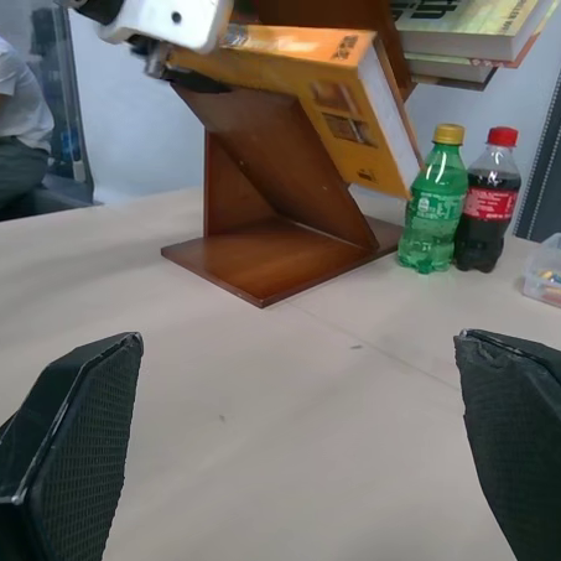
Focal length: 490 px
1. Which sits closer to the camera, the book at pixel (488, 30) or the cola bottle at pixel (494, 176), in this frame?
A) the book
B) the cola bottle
A
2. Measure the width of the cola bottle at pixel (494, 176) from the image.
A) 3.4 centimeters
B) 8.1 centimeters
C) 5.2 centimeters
C
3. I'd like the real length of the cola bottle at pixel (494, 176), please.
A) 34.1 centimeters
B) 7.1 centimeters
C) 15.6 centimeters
C
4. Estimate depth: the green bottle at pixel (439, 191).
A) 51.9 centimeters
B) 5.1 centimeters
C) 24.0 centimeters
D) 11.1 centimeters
A
